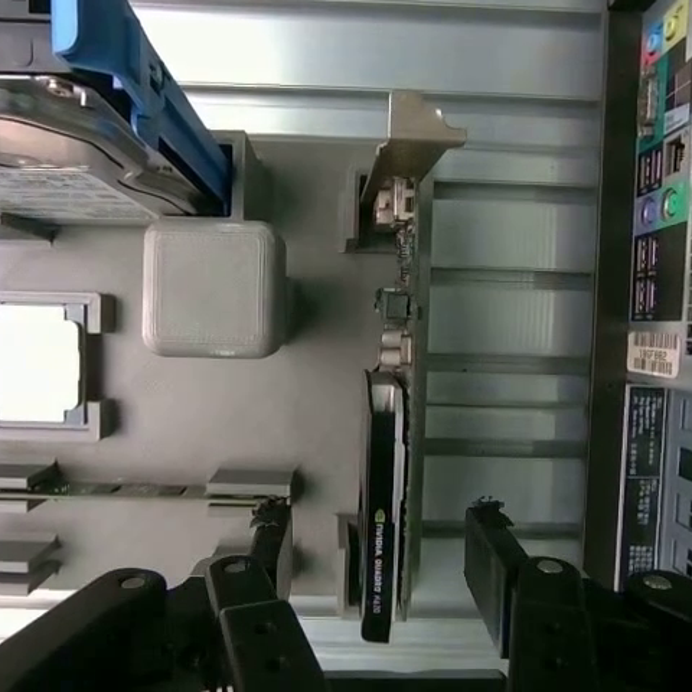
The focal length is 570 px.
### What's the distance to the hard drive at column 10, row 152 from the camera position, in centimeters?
14.1 centimeters from the camera.

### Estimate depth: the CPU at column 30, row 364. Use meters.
I'd estimate 0.242 meters.

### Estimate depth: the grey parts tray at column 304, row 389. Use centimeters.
I'd say 26.0 centimeters.

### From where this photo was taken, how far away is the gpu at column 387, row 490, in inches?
I'd estimate 7.4 inches.

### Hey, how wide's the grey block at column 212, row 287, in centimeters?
That'd be about 2.9 centimeters.

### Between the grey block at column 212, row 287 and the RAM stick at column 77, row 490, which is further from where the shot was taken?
The RAM stick lies farther out.

